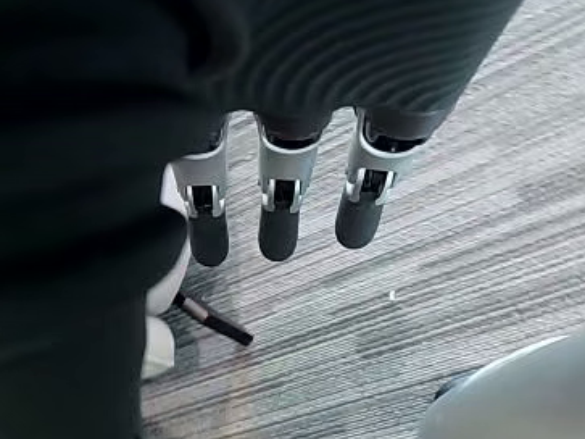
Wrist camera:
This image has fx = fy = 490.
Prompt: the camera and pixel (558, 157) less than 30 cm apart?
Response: No.

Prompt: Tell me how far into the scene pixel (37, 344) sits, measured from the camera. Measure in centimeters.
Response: 4.9 cm.

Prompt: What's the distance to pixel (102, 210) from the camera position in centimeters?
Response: 5.3 cm.

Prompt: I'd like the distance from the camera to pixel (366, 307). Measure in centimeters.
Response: 61.2 cm.

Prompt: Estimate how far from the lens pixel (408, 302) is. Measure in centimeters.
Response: 59.2 cm.

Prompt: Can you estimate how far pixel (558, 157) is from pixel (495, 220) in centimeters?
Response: 9.4 cm.

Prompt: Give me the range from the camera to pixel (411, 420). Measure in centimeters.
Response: 55.6 cm.

